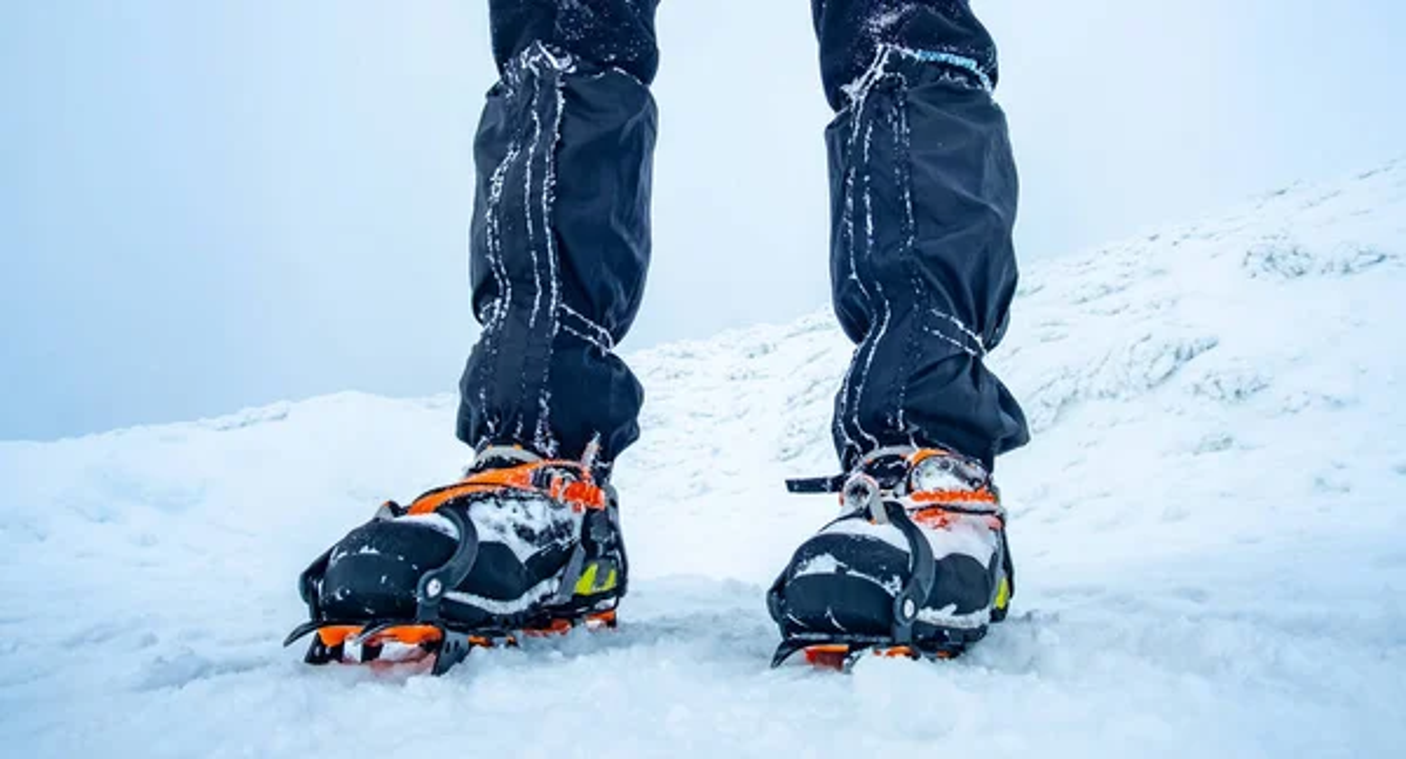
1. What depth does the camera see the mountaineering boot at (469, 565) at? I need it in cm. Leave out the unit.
59.3
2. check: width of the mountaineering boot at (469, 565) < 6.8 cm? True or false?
False
